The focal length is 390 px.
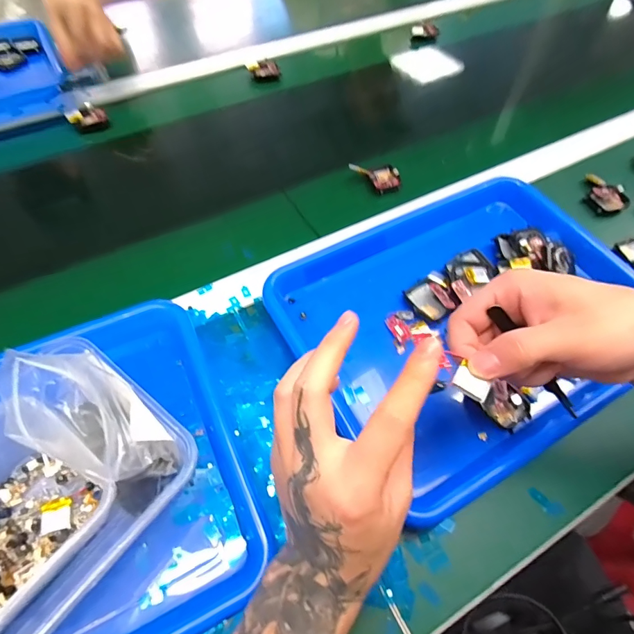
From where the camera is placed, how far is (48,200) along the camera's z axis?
0.987 m

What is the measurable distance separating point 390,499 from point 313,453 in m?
0.055

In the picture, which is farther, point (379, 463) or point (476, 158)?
point (476, 158)

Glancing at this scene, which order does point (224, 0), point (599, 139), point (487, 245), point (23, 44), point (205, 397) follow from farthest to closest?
point (224, 0) → point (599, 139) → point (23, 44) → point (487, 245) → point (205, 397)

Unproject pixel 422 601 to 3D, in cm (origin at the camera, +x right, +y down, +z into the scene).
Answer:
(7.2, 19.6, 27.0)

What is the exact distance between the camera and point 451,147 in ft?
4.529

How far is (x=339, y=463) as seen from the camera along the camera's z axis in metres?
0.190

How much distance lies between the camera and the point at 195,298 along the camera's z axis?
393 millimetres

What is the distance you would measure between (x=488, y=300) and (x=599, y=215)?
1.097 feet

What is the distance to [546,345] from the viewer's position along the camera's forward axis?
0.210 m

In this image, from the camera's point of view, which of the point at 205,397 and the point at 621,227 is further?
the point at 621,227

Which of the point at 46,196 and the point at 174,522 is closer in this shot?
the point at 174,522

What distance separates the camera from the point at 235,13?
2198 mm

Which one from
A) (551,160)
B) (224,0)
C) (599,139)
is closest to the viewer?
(599,139)

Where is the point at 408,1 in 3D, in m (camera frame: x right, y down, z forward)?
(0.200, -0.687, 0.853)

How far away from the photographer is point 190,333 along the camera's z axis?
344 mm

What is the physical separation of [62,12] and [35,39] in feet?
0.518

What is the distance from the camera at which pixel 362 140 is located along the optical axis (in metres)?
1.166

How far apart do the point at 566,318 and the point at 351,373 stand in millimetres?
180

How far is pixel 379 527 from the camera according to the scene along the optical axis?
19.5 cm

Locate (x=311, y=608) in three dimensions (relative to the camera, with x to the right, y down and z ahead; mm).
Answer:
(-3, 155, 208)

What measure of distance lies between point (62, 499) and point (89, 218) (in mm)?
974

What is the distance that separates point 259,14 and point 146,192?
1774 millimetres
